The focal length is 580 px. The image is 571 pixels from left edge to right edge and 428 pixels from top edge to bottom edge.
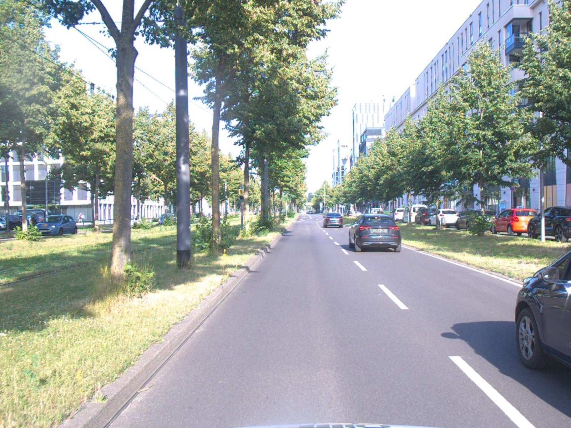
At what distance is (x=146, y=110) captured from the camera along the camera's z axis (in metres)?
49.0

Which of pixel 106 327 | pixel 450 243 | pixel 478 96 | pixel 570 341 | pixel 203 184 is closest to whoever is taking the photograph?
pixel 570 341

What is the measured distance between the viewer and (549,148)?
19.7m

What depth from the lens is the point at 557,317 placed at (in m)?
5.15

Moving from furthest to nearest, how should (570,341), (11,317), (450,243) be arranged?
(450,243), (11,317), (570,341)

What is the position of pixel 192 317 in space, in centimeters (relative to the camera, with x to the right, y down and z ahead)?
(-121, 128, 760)

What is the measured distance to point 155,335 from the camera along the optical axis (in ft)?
20.8

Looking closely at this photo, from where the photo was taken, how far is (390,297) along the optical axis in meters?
10.2

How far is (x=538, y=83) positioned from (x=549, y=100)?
1.01 metres

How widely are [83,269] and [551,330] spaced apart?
1228cm

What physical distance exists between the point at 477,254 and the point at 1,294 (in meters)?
13.8

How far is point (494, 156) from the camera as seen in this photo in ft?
90.6

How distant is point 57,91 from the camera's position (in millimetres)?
29538

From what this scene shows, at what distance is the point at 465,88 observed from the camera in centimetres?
2826

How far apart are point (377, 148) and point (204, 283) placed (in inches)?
1923

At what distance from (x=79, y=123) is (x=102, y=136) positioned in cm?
802

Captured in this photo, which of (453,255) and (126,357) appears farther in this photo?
(453,255)

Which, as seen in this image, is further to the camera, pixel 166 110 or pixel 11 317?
pixel 166 110

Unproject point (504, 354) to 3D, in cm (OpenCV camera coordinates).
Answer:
(237, 145, 614)

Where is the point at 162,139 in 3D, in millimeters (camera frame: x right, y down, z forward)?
(-10059, -5846, 47719)

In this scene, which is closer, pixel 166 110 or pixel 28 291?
pixel 28 291

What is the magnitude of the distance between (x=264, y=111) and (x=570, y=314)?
23.8 metres

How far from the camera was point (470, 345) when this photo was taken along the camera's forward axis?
21.4ft
